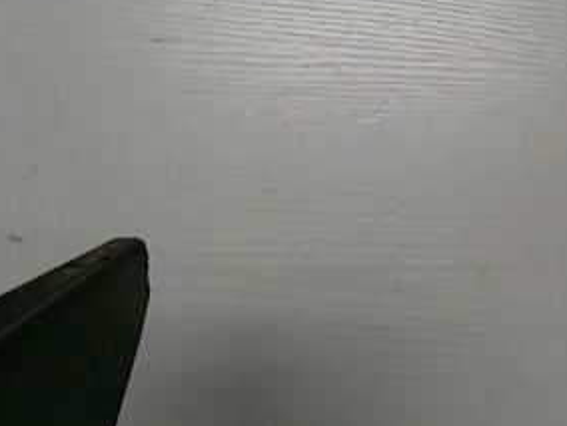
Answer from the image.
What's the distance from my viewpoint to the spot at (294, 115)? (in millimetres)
Close to 341 millimetres.

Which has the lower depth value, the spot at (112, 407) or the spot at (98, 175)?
The spot at (112, 407).

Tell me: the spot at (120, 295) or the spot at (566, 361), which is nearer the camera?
The spot at (120, 295) is in front.

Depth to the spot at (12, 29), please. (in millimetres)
I'd say 341 millimetres.

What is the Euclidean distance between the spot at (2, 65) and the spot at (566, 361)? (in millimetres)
About 277 millimetres apart.

